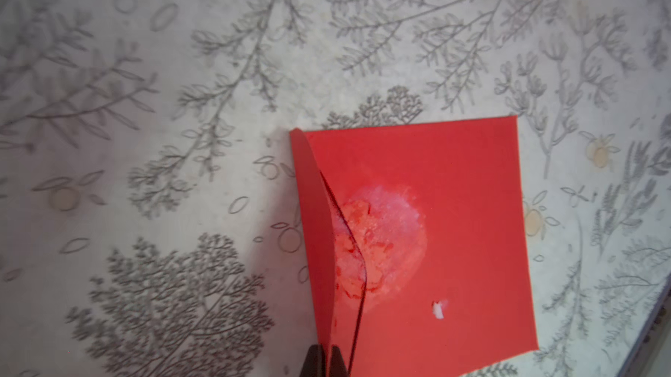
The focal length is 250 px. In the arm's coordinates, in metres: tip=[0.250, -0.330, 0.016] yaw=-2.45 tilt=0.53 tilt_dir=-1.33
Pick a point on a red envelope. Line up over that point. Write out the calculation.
Red envelope: at (412, 198)
Going straight down, the gripper lands at: (328, 347)
Gap right in the image ~ 0.037 m
Gap up in the image ~ 0.057 m
Image right, in the arm's axes = (cos(yaw), sin(yaw)) = (cos(-2.45), sin(-2.45)) = (-0.770, -0.638)
Image up, in the arm's axes = (-sin(yaw), cos(yaw)) = (0.638, -0.770)
Move = gap right * image right + gap up * image up = 0.037 * (-0.770, -0.638) + 0.057 * (0.638, -0.770) = (0.008, -0.067) m
Target = tip + move = (0.250, -0.330) + (0.008, -0.067) = (0.258, -0.397) m
Length of the move = sqrt(0.008**2 + (-0.067)**2) = 0.067 m
Lined up before the move (within 0.02 m)? 0.067 >= 0.02, so no
